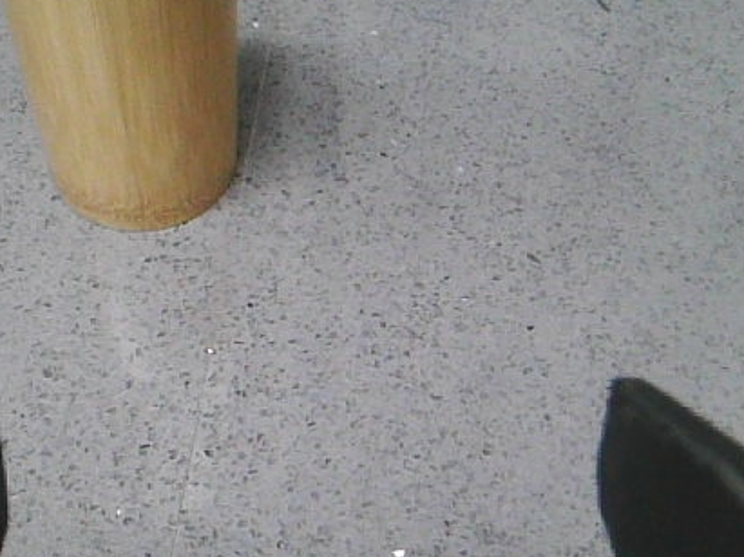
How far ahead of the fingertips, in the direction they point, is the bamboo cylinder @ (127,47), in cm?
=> Approximately 18.1 centimeters.
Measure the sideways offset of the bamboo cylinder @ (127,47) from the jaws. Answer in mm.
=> 57 millimeters to the left or so.
